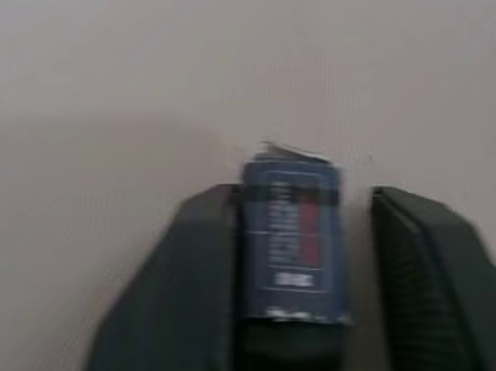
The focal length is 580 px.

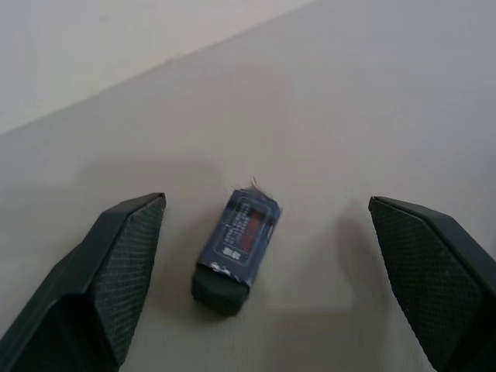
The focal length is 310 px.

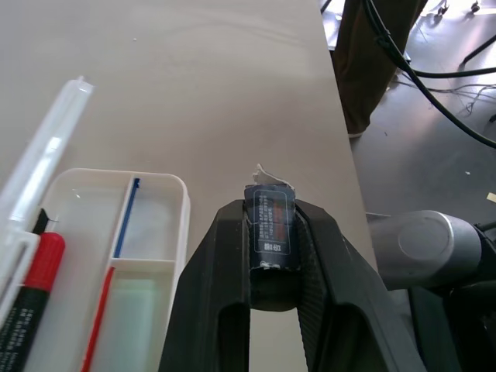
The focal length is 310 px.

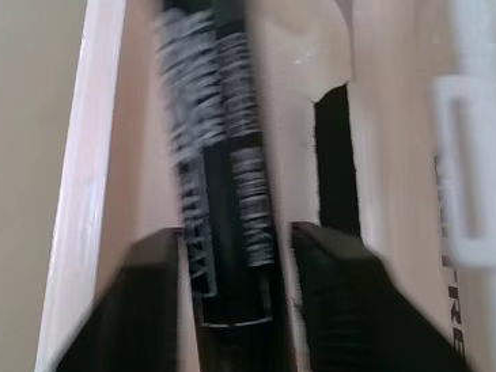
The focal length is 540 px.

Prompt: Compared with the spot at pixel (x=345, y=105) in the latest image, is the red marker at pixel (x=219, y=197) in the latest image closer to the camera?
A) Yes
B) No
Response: A

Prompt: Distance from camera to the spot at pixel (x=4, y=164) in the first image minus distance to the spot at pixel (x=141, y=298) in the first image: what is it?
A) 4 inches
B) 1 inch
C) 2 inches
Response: C

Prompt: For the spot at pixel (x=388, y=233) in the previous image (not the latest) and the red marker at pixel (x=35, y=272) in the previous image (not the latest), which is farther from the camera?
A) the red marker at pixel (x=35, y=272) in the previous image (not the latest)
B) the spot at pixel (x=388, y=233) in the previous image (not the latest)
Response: B

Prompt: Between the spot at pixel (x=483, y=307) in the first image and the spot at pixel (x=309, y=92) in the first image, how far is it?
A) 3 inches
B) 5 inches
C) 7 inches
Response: A

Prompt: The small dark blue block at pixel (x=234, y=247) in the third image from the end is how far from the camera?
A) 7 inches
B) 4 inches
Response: B

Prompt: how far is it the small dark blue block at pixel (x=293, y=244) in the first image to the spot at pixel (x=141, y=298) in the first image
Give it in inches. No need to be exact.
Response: 1 inch.

